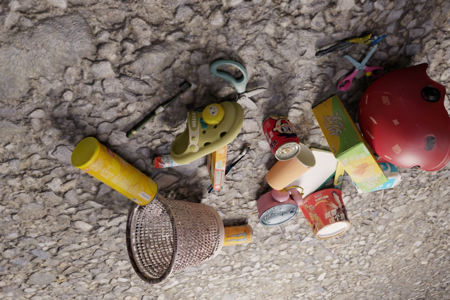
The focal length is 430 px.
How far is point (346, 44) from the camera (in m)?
0.859
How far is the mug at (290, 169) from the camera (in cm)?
110.4
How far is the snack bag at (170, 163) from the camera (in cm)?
100.3
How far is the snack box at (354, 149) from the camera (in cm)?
102.0
